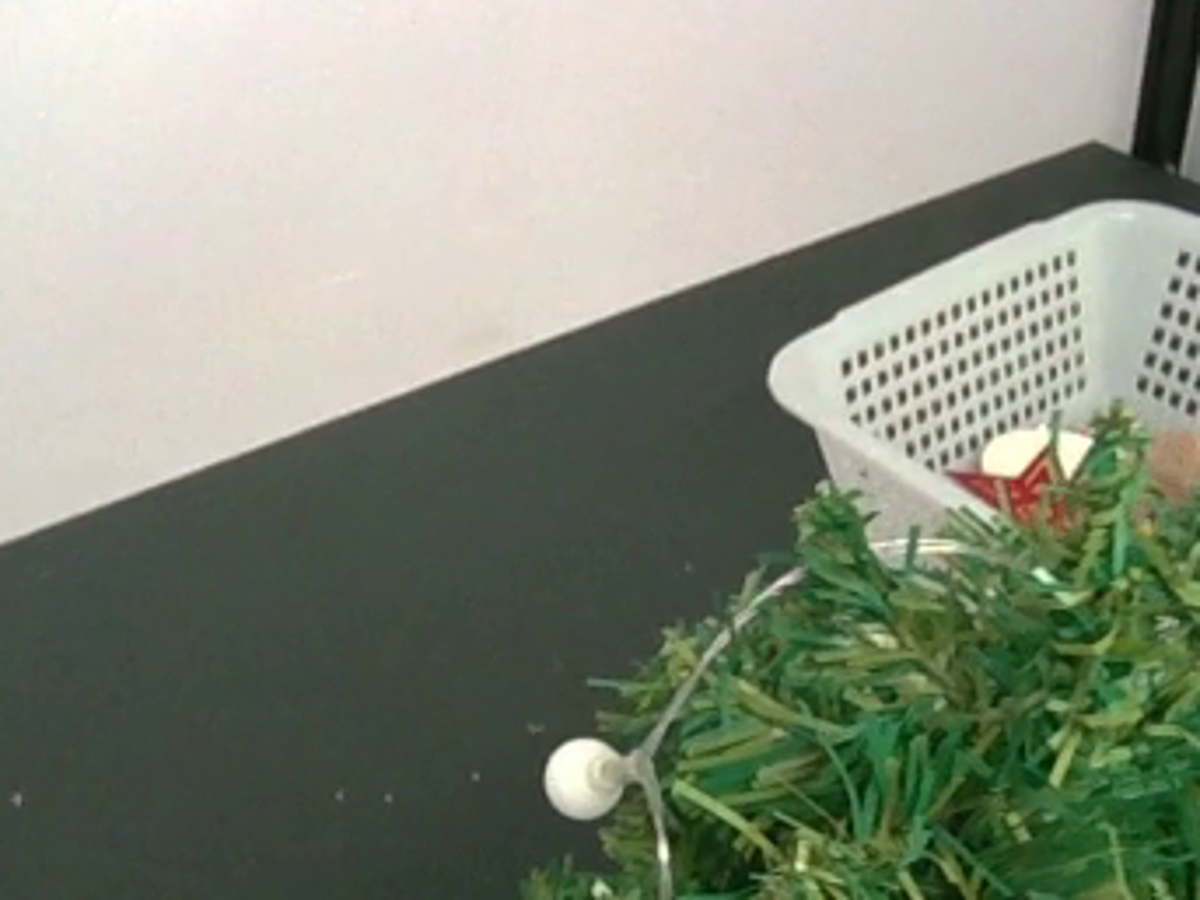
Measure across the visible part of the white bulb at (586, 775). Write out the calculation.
Physical span ≈ 1.6 cm
Edges: (561, 813), (607, 744)
Apparent span = √((607 - 561)² + (813 - 744)²) = 83 px
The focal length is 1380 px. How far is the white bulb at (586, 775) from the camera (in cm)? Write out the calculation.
Distance = focal length × physical span / apparent span = 1380 × 1.6 / 83 = 26.6 cm
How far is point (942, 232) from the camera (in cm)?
92.2
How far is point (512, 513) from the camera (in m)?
0.70
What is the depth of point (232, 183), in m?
0.68
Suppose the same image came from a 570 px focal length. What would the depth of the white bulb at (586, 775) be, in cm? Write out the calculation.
Distance = focal length × physical span / apparent span = 570 × 1.6 / 83 = 11.0 cm
